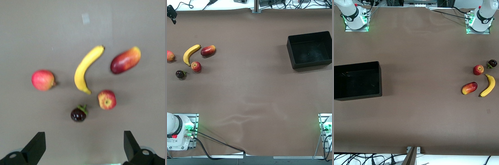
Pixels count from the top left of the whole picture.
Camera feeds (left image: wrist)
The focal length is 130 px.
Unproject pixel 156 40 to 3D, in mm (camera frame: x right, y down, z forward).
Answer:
(271, -152, 463)

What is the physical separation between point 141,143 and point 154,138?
61 mm

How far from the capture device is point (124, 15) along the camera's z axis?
1.493ft

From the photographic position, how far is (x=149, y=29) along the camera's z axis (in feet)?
1.497

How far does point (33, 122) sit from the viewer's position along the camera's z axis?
1.956 ft

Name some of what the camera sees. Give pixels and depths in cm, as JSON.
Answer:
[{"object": "banana", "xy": [85, 69], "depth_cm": 48.3}, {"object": "apple", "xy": [107, 100], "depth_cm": 47.2}]

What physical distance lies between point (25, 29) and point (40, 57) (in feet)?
0.362

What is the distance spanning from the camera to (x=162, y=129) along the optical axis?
545mm

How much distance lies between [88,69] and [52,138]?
355 millimetres

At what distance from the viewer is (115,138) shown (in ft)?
1.894

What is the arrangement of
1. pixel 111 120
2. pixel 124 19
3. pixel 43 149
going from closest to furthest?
pixel 43 149, pixel 124 19, pixel 111 120

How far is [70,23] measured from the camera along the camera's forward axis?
1.577 ft

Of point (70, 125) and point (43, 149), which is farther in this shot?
point (70, 125)

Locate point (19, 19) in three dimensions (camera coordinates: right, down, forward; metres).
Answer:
(-0.225, -0.225, 0.495)

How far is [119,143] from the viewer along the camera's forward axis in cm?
58.2

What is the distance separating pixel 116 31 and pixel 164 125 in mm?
444

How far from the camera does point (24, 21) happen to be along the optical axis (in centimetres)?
49.5

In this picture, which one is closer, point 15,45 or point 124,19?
point 124,19
